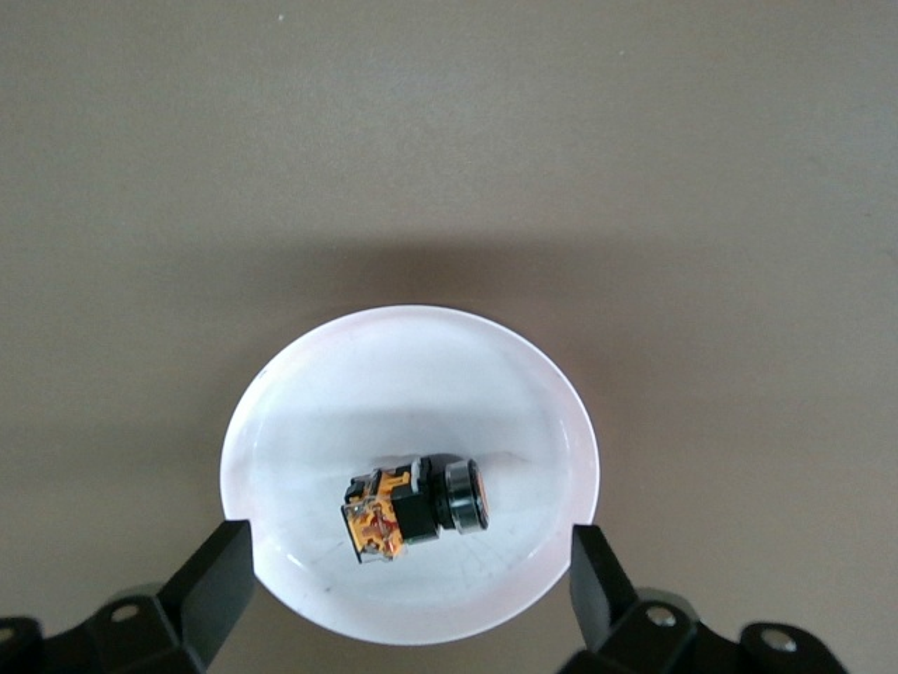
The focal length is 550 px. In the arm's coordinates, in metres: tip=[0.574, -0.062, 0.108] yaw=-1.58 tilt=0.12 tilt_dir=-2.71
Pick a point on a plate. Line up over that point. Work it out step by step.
Plate: pixel (385, 386)
Going straight down, the gripper lands at: (416, 408)
Error right in the picture ≈ -0.015 m
Error up in the picture ≈ 0.012 m
Picture right, in the arm's axes = (cos(yaw), sin(yaw)) = (cos(-1.58), sin(-1.58)) = (-0.009, -1.000)
Picture up, in the arm's axes = (-sin(yaw), cos(yaw)) = (1.000, -0.009)
Move = error right × picture right + error up × picture up = -0.015 × (-0.009, -1.000) + 0.012 × (1.000, -0.009) = (0.012, 0.015) m
Target = tip + move = (0.574, -0.062) + (0.012, 0.015) = (0.586, -0.047) m
Length of the move = √(0.012² + 0.015²) = 0.019 m
Lined up before moving (within 0.02 m)? 0.019 < 0.02, so yes
